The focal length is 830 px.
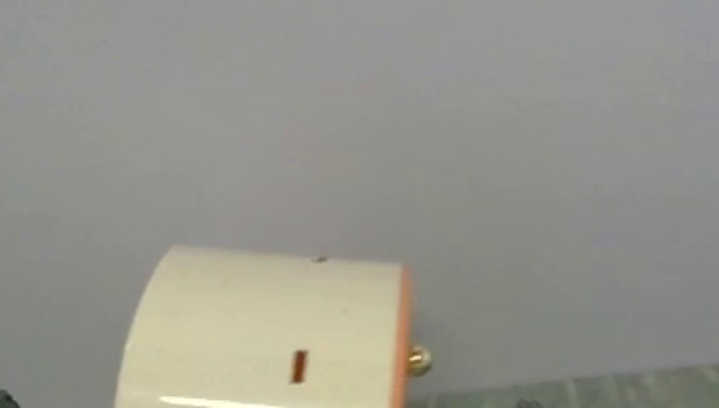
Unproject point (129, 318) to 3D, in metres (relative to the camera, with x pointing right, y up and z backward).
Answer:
(-0.200, -0.099, -0.702)

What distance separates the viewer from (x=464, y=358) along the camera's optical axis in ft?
2.693

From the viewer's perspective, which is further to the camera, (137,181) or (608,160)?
(608,160)

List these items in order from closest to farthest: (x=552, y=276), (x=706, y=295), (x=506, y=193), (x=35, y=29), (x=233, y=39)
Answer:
(x=35, y=29) → (x=233, y=39) → (x=506, y=193) → (x=552, y=276) → (x=706, y=295)

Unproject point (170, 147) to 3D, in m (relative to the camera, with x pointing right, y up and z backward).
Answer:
(-0.147, 0.043, -0.640)

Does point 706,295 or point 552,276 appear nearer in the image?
point 552,276

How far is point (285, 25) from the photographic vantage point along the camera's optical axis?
2.034ft

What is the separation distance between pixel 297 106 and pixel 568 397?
0.418 meters

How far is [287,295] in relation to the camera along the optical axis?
0.529 m

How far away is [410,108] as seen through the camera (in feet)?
2.219

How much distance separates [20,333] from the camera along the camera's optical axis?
68.1cm

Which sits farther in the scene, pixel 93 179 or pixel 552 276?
pixel 552 276

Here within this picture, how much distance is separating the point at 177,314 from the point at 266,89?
0.674 feet

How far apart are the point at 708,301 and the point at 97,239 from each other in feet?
1.992

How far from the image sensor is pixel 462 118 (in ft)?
2.271

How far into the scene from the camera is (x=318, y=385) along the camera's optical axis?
1.572 feet

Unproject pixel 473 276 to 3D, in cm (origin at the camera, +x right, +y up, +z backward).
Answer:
(10.4, -6.8, -77.5)

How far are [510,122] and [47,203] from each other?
1.239 feet

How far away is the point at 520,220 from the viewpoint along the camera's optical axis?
75.7 centimetres

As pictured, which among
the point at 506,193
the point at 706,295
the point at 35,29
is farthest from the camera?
the point at 706,295

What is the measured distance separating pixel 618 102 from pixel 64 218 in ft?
1.520

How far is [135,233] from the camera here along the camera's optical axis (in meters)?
0.666

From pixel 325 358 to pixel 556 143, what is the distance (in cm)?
33.2
